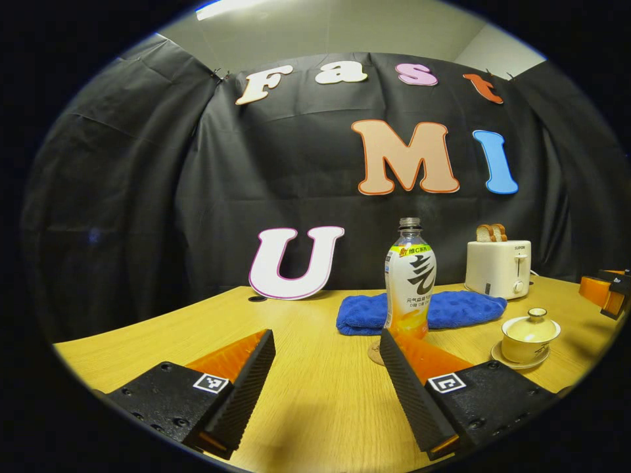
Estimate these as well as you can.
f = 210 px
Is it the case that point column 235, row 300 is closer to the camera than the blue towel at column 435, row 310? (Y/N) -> N
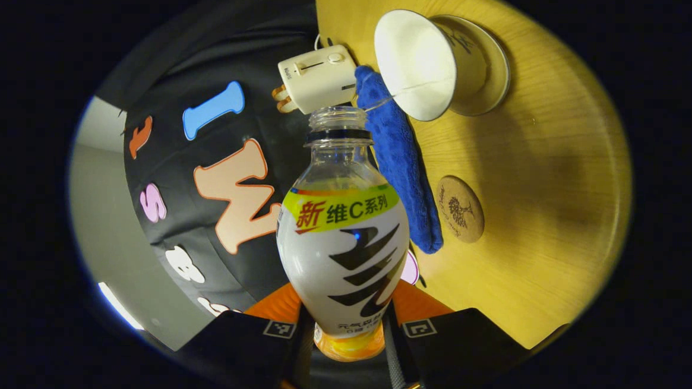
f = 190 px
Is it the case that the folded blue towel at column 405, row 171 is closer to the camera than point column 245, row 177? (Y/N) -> Y
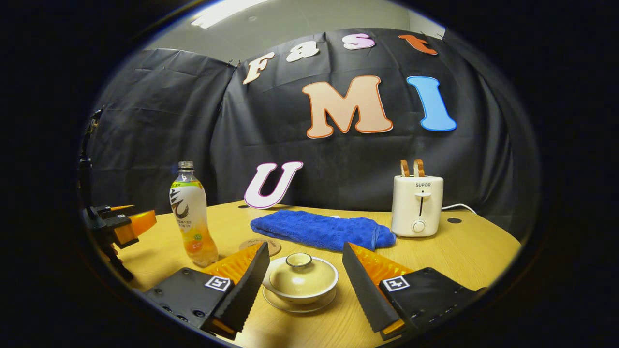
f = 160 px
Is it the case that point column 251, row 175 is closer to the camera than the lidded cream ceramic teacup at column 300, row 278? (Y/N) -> N
